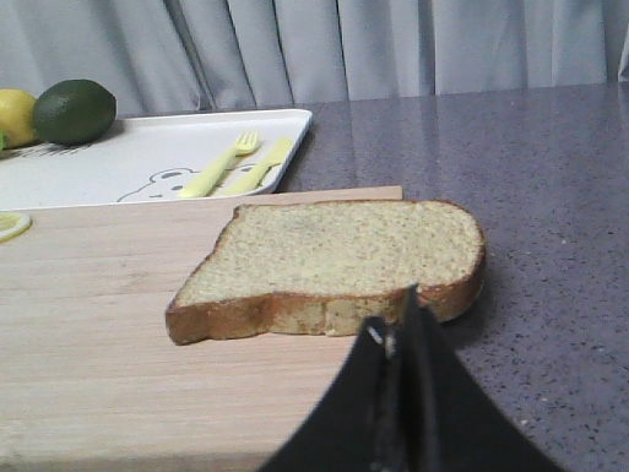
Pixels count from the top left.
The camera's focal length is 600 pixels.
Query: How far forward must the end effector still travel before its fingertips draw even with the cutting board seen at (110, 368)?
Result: Still 5 inches.
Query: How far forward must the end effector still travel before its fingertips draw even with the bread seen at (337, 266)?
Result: Still 6 inches.
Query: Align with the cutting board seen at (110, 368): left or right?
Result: It's left for the cutting board seen at (110, 368).
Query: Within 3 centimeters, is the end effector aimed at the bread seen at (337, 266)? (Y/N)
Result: N.
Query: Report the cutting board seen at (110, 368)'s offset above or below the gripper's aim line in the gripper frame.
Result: You'd move 3 inches down.
